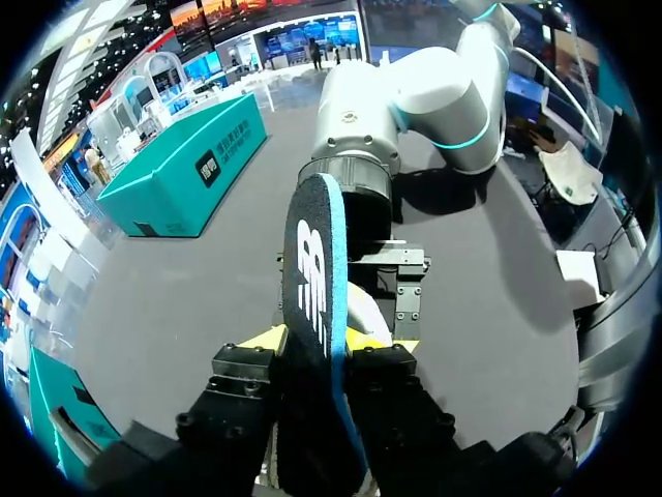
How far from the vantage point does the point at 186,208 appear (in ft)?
0.996

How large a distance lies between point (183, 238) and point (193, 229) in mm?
44

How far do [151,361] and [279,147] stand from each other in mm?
512

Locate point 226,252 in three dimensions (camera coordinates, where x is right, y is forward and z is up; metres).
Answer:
(-0.146, 0.306, -0.007)

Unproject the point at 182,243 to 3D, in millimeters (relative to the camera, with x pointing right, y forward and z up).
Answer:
(-254, 336, 7)

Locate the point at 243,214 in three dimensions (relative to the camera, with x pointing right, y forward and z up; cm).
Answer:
(-13.6, 35.2, 5.6)

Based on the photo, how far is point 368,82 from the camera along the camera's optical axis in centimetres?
20.3

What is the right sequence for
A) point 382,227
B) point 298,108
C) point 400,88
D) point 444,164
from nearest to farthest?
point 382,227, point 400,88, point 444,164, point 298,108

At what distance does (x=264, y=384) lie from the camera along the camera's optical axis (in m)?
0.070

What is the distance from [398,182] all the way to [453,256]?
159 mm

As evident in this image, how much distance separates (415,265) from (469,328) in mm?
117

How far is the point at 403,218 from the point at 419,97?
0.168 metres

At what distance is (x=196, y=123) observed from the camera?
0.506 metres

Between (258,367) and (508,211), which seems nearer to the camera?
(258,367)

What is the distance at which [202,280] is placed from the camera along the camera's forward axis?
281mm

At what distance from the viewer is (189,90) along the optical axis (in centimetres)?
362.0

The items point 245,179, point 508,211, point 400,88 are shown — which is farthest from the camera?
point 245,179

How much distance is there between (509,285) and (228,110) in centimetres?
56.8

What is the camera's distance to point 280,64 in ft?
15.485

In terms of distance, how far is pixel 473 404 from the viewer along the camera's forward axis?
136 mm

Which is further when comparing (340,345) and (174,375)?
(174,375)

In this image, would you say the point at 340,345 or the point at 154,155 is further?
the point at 154,155

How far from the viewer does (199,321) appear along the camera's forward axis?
0.793ft
